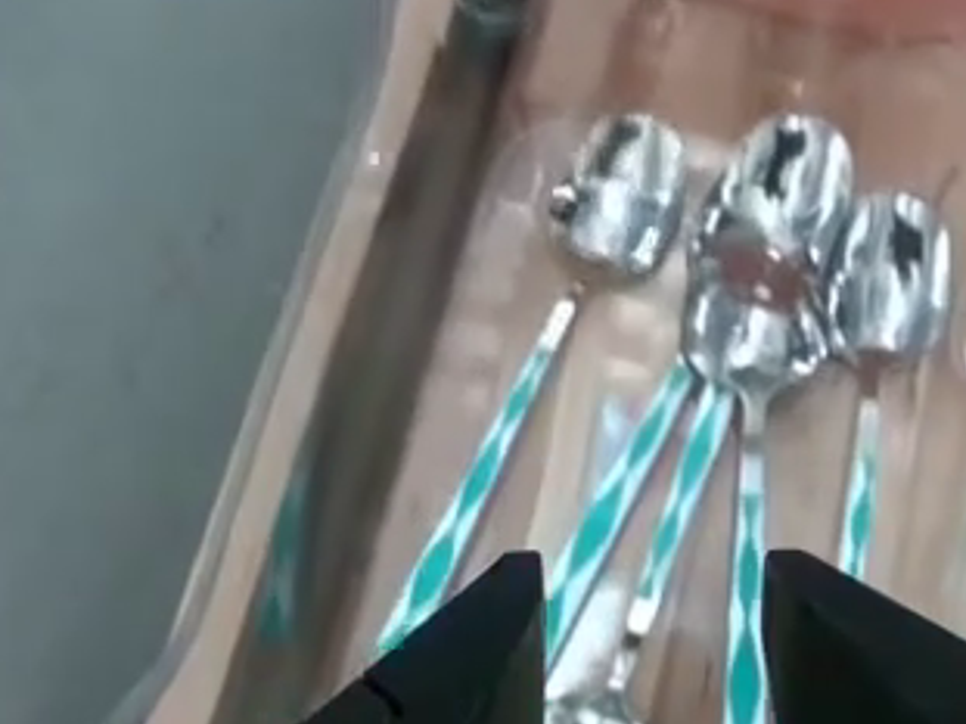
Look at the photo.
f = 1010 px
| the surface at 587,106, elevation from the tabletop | 0 centimeters |
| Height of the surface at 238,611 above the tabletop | 2 centimeters |
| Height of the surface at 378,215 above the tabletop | 2 centimeters |
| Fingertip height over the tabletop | 18 centimeters |
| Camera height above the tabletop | 29 centimeters |
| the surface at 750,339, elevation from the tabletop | 2 centimeters |
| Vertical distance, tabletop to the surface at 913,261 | 2 centimeters |
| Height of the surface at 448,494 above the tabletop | 0 centimeters |
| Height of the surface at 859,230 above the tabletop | 2 centimeters |
